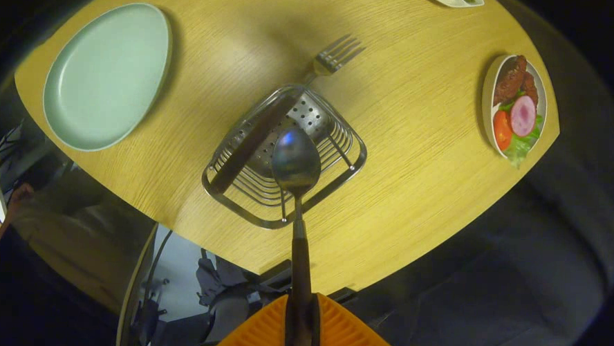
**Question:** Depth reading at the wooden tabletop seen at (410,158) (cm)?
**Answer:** 26.9 cm

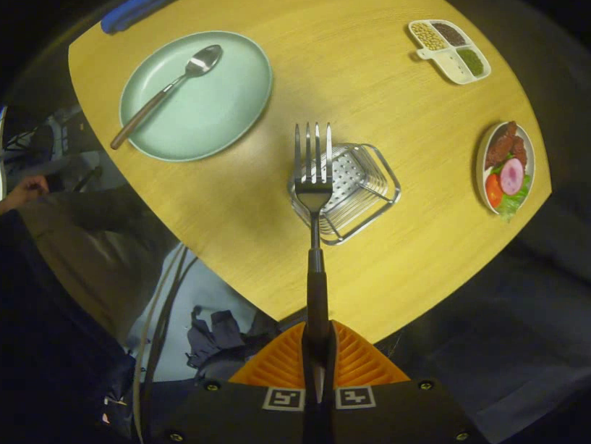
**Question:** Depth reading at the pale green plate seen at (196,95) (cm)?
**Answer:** 24.8 cm

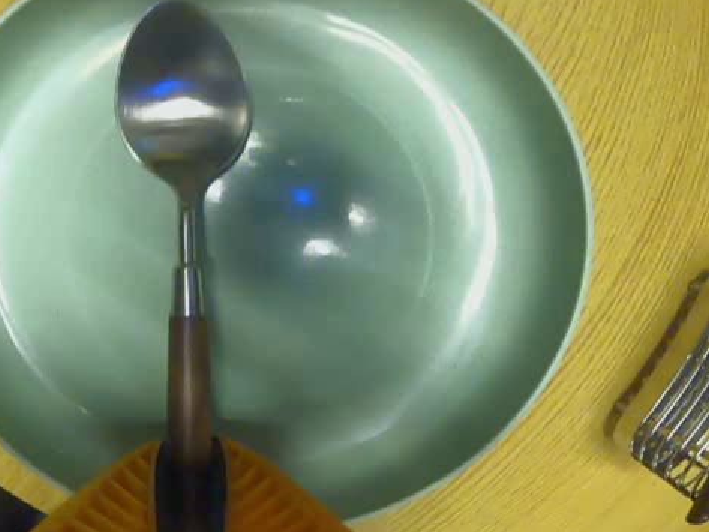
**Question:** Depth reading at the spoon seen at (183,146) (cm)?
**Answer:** 12.7 cm

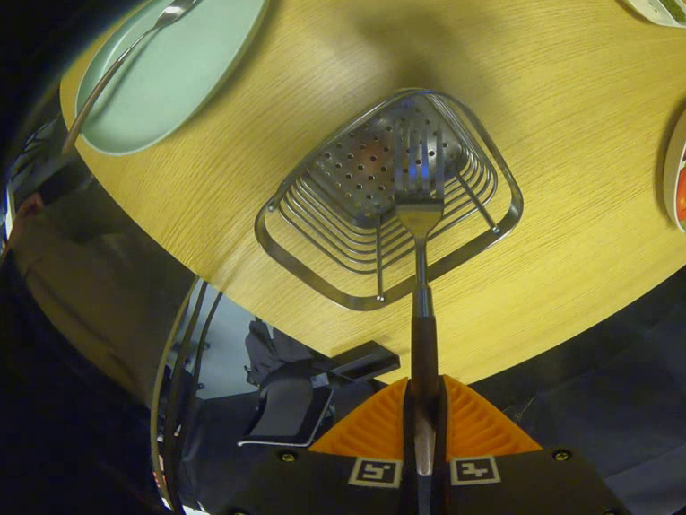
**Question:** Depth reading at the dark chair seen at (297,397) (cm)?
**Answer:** 71.1 cm

